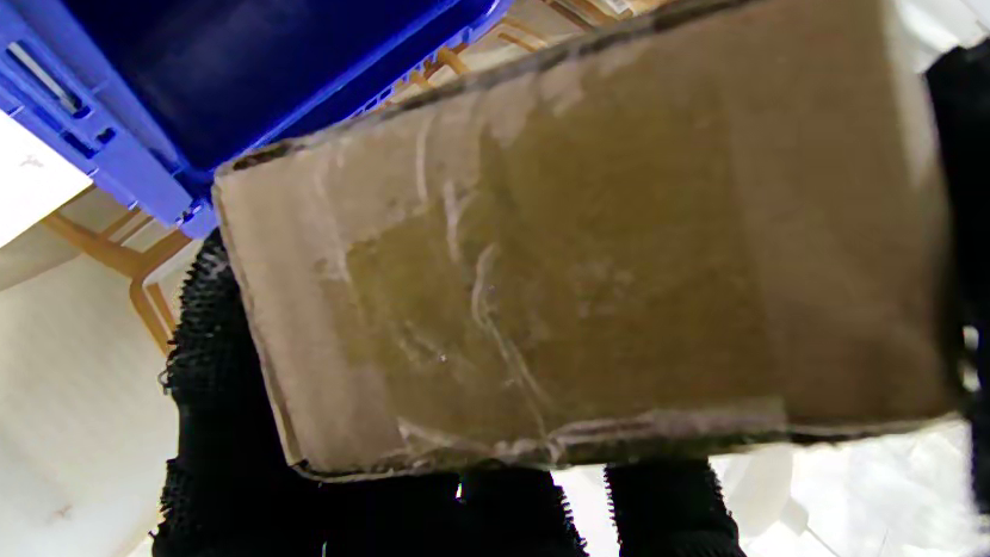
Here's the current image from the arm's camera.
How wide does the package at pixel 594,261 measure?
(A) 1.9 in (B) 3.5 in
A
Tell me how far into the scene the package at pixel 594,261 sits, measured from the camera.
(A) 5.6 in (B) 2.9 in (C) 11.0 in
B
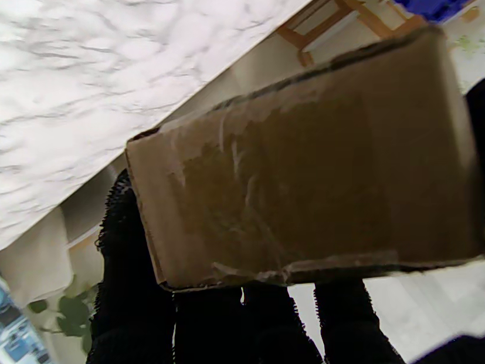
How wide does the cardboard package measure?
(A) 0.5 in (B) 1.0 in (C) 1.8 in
C
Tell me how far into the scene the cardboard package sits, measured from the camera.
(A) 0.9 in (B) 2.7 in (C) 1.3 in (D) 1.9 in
B
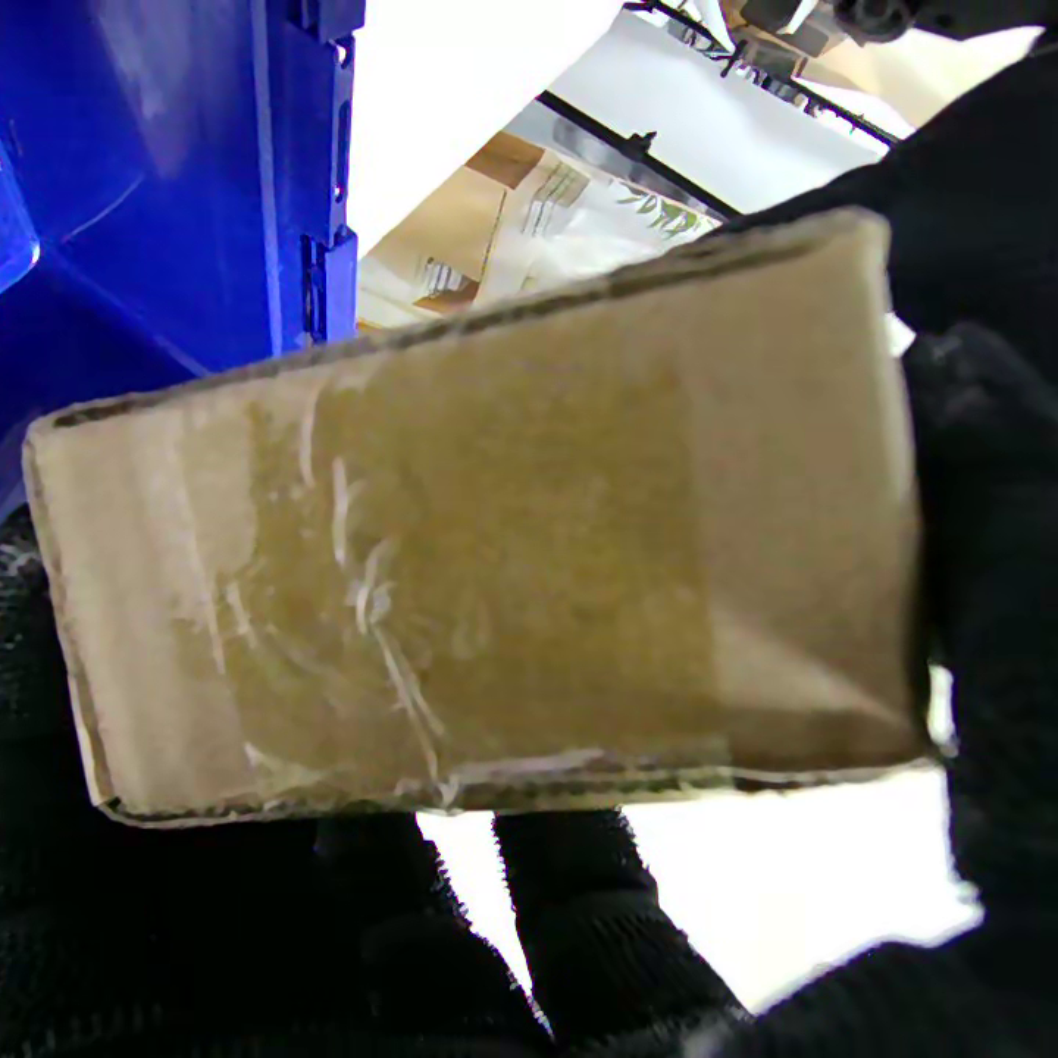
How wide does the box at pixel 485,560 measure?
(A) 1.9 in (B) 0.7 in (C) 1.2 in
A
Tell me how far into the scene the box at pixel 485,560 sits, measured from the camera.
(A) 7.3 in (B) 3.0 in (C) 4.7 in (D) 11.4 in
B
